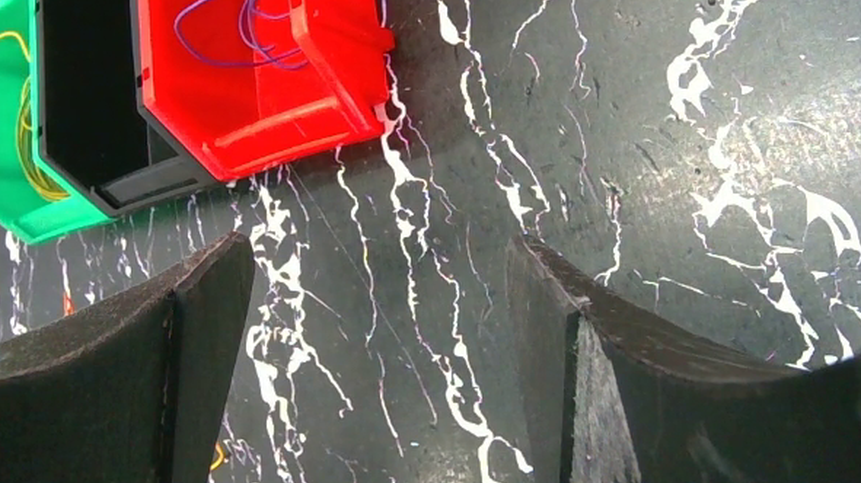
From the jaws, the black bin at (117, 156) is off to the left as seen in the photo.
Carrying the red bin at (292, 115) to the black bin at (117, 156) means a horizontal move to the left in the frame.
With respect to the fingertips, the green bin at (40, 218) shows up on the left side of the frame.
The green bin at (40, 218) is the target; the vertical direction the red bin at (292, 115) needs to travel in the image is down.
